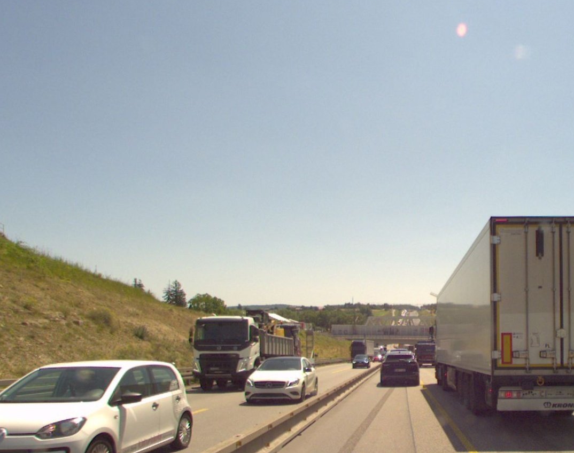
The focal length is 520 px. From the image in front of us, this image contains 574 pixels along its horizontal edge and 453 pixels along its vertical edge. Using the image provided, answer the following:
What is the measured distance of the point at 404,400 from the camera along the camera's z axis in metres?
15.1

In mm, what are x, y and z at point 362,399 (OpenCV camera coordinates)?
(2397, 5344, 15773)

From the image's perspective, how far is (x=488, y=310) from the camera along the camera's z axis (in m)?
9.19

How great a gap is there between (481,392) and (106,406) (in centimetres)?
770

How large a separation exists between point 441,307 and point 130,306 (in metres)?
29.1

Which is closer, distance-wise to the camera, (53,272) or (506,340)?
(506,340)

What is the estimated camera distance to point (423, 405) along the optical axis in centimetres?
1351

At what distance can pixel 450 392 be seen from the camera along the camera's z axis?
58.0 ft

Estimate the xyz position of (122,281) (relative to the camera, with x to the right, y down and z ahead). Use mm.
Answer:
(-13539, 4945, 48565)

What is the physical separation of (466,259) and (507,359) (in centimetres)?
451

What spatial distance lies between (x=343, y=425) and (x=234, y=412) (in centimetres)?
423

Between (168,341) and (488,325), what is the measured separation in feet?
107

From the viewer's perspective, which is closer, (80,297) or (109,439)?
(109,439)

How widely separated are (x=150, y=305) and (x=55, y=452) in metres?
41.6

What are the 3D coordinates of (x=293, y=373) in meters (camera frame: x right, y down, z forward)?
(0.25, 4.55, 16.27)

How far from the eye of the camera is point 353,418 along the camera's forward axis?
11.3 metres

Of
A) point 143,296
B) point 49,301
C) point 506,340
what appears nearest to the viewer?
point 506,340

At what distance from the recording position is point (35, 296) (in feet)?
104

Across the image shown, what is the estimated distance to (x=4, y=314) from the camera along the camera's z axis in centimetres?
2654

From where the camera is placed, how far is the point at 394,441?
316 inches

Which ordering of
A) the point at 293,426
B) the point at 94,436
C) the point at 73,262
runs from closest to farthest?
1. the point at 94,436
2. the point at 293,426
3. the point at 73,262

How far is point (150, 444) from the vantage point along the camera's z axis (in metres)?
7.21

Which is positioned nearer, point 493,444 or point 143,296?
point 493,444
